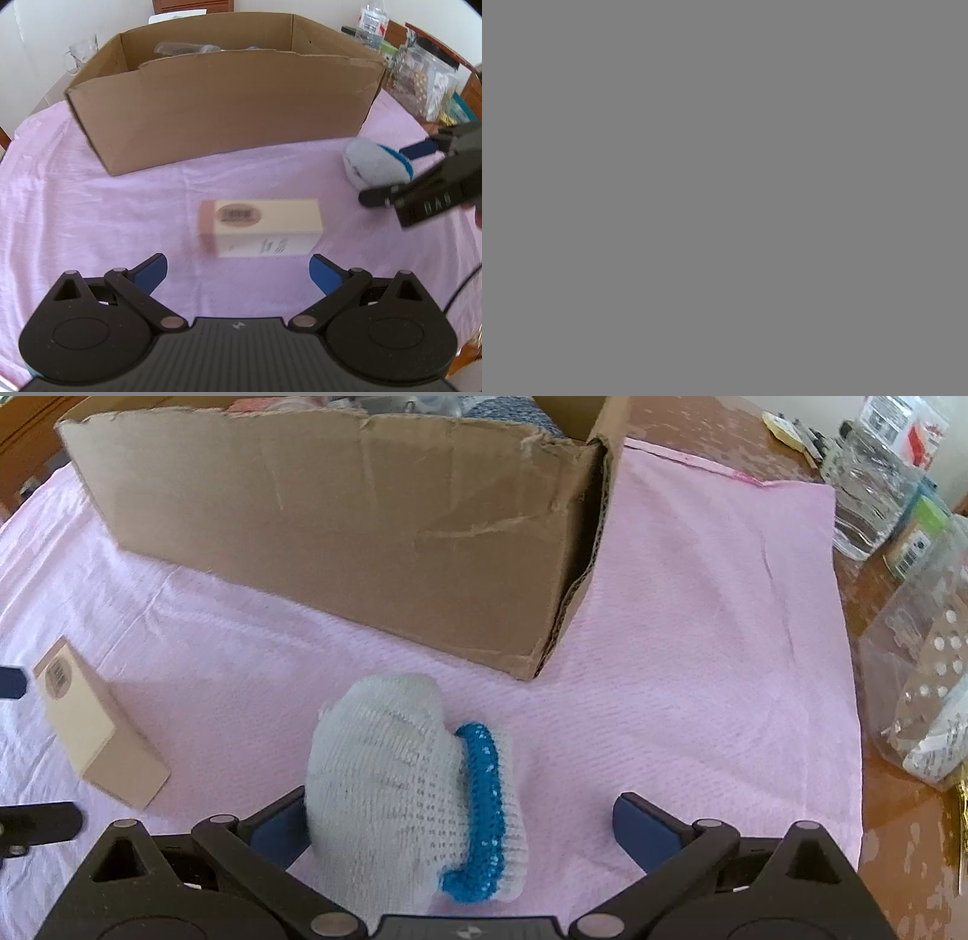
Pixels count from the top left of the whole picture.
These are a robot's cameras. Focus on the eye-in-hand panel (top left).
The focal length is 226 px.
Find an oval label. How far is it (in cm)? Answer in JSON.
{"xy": [238, 214], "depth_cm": 13.3}
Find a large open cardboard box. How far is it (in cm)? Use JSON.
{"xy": [223, 100], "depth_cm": 16.0}
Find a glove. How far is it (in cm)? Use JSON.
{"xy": [377, 164], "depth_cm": 17.3}
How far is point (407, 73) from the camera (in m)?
0.34
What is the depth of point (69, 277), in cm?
7.4
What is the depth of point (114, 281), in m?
0.08
